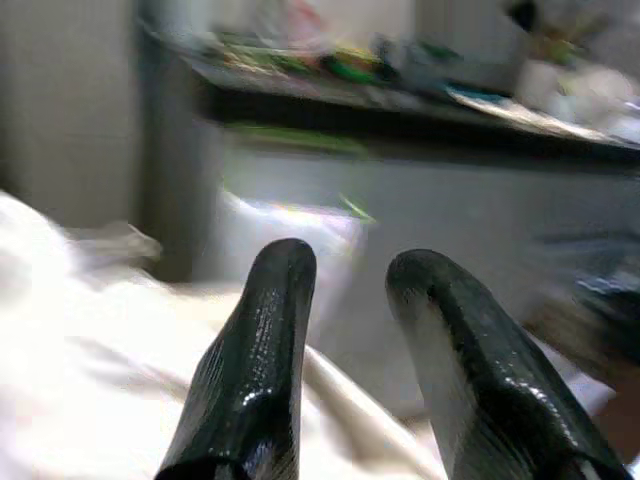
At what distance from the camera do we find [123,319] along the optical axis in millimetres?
224

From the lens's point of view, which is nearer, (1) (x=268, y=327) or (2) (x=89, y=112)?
(1) (x=268, y=327)

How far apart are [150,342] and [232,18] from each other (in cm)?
88.5

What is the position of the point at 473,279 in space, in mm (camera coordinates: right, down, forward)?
(30, 9, 79)

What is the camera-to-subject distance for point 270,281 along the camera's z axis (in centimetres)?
7.5

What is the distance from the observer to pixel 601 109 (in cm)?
101.7

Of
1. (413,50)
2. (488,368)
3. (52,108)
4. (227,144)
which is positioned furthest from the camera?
(413,50)

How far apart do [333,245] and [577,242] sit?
708mm

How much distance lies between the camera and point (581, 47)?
111.0 centimetres

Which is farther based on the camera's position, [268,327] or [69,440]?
[69,440]

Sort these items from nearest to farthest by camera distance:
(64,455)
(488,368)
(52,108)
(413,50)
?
(488,368) → (64,455) → (52,108) → (413,50)

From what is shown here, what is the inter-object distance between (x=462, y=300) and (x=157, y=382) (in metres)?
0.19

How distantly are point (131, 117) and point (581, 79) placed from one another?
3.760ft

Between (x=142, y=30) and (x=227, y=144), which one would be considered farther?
(x=142, y=30)

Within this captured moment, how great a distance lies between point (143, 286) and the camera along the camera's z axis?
0.888ft

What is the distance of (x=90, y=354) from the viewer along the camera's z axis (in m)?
0.20

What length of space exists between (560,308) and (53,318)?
1.08 metres

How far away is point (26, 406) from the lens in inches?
6.49

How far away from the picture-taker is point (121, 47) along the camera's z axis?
876 millimetres

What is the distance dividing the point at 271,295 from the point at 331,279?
43.3 cm

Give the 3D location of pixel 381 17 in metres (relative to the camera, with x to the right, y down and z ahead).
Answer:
(0.157, -0.561, 1.038)

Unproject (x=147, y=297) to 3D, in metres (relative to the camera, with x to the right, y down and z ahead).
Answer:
(-0.110, 0.040, 0.255)

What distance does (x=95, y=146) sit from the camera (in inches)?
36.59
